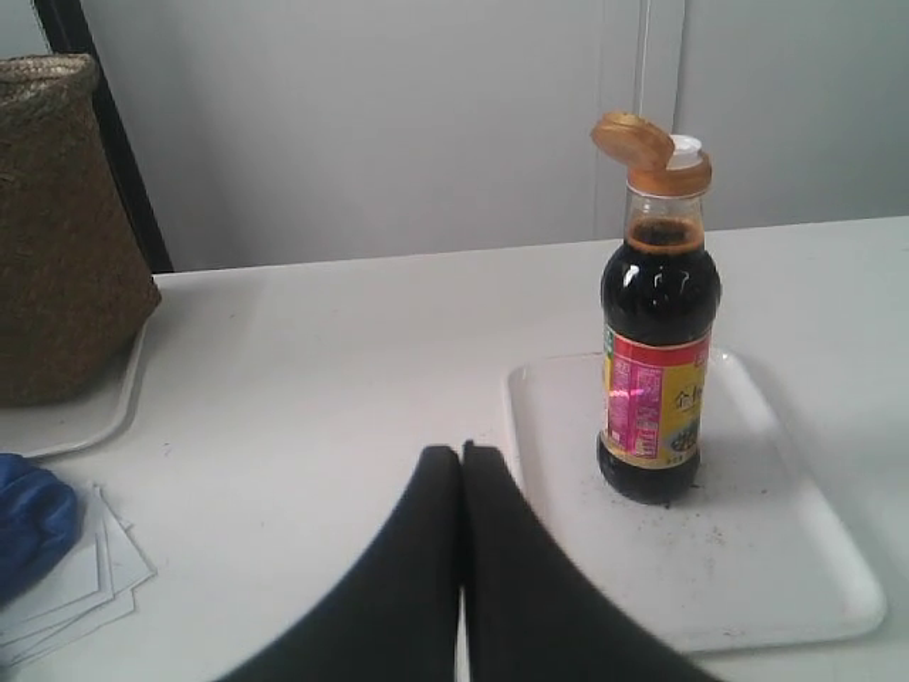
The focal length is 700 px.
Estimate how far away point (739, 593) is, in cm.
40.4
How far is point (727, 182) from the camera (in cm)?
112.4
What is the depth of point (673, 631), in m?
0.388
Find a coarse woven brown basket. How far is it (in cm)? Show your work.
Pixel: (63, 226)
Endpoints: (80, 54), (80, 391)
Apparent size = 391 - 54 = 337 px
Real size: about 27.6 cm
Depth = focal length * real size / apparent size = 700 * 27.6 / 337 = 57.3 cm
